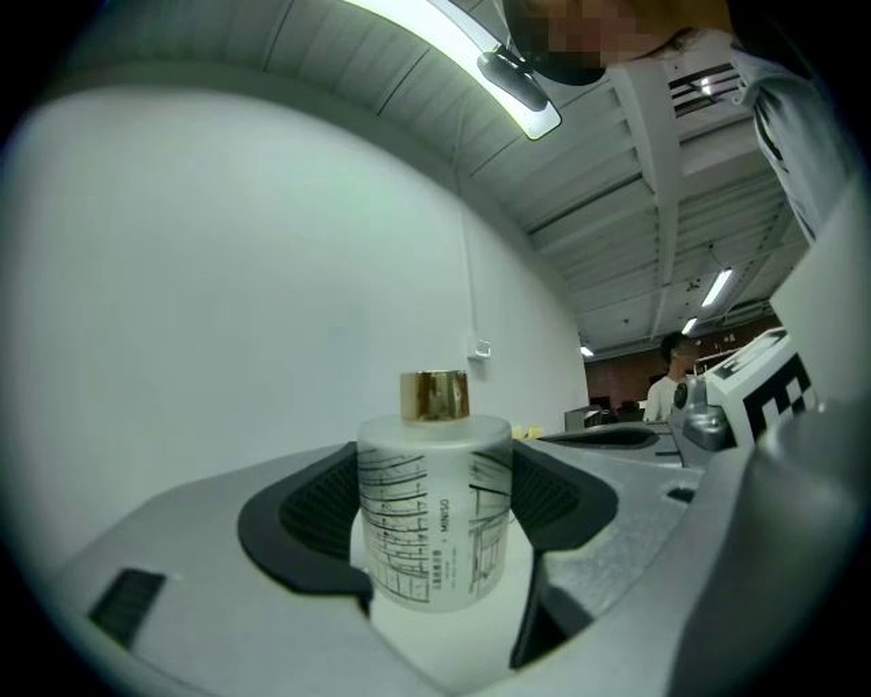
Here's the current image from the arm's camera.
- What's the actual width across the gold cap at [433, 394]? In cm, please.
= 2.7
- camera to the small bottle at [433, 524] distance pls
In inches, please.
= 2.3
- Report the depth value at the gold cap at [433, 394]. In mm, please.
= 77
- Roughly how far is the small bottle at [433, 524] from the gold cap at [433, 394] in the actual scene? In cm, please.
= 4.8
